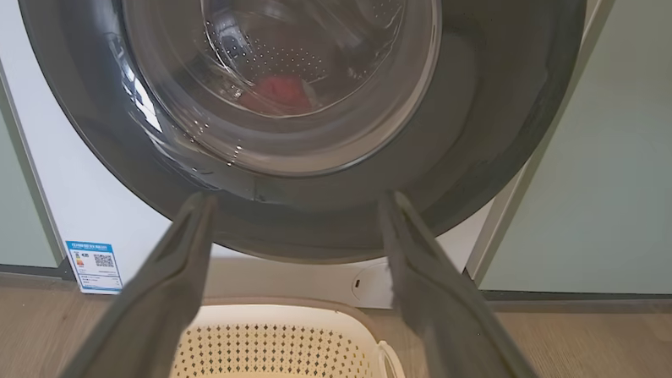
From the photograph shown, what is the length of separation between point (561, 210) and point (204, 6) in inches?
20.91

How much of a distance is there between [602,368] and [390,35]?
2.150 ft

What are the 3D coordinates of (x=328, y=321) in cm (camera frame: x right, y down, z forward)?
(-1.1, 17.4, 56.6)

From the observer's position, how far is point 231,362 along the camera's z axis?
0.599m

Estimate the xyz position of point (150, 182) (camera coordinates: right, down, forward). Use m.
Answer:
(-0.219, -0.008, 0.482)

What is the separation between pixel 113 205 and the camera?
1.804 ft

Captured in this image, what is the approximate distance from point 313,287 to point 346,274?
60 mm

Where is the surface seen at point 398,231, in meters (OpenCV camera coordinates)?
(0.013, 0.009, 0.093)

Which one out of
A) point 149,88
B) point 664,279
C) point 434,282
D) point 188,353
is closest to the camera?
point 434,282

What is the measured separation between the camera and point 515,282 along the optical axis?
2.281ft

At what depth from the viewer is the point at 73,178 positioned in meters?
0.519

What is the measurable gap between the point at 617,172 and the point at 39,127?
72.9 cm

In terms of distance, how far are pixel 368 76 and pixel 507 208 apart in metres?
0.286

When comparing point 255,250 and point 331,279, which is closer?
point 255,250

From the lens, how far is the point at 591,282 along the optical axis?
2.339 ft

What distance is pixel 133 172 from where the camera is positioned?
0.473 m

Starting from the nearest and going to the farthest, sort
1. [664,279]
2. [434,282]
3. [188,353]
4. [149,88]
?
[434,282]
[149,88]
[188,353]
[664,279]

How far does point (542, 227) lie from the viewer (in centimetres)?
61.5

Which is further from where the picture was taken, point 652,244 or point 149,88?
point 652,244

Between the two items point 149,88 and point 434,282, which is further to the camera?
point 149,88

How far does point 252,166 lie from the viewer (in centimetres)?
48.9

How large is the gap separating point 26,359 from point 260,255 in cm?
45.0

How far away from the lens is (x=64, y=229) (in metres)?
0.581
